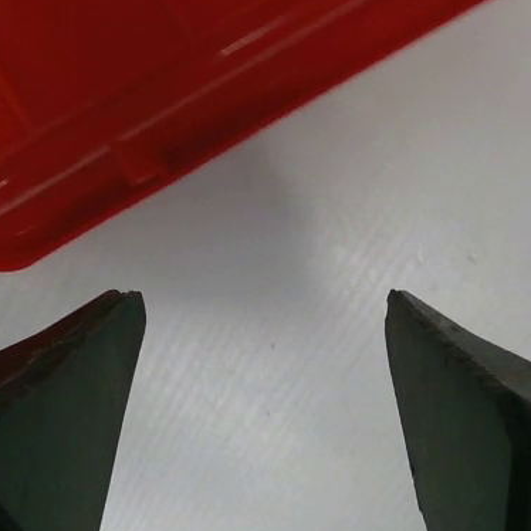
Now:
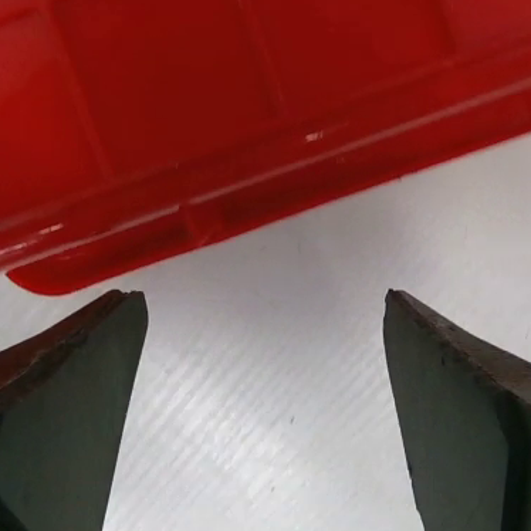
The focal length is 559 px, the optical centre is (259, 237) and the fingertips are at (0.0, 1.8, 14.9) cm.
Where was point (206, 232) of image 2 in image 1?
[148, 174]
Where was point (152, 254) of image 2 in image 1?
[101, 212]
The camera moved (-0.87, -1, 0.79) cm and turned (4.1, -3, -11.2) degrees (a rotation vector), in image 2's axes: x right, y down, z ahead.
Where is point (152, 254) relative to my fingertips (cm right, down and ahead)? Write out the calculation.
Match in image 1: (101, 212)
Lens distortion: small
With the camera's turn undone = (101, 212) rotated by (-4.1, 3, 11.2) degrees = (136, 225)
Shift in y = 225 - 254 = -29 px
Pixels from centre = 225 - 237 = -12 px
Depth = (focal length * move down - pixels from centre * move ahead) / shift = (559 * (-1) - (-12) * 0.79) / (-29) = (-559 - (-9.48)) / (-29) = -549.52 / (-29) = 18.9 cm
Right of the camera = (x - centre x) * depth / focal length = (152 - 259) * 18.9 / 559 = -3.6 cm
Down from the camera = (y - centre y) * depth / focal length = (254 - 237) * 18.9 / 559 = 0.6 cm
Offset = (right, down, depth) - fingertips = (-3.6, 0.6, 18.9) - (0.0, 1.8, 14.9) = (-3.6, -1.2, 4.0) cm
Between the fingers? no
